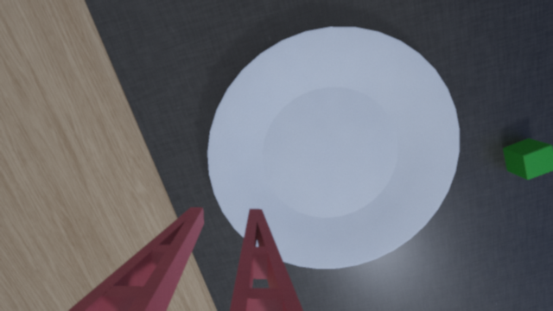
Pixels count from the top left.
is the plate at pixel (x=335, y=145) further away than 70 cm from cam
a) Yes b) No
b
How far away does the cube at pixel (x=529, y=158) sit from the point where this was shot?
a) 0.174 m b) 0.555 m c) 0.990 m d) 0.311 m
d
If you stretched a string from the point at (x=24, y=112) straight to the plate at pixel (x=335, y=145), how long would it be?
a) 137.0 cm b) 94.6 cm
a
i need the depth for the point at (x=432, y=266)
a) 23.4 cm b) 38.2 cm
b
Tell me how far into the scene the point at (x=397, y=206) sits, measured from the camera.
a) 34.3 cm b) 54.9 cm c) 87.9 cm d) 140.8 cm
a
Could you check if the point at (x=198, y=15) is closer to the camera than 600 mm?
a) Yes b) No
a
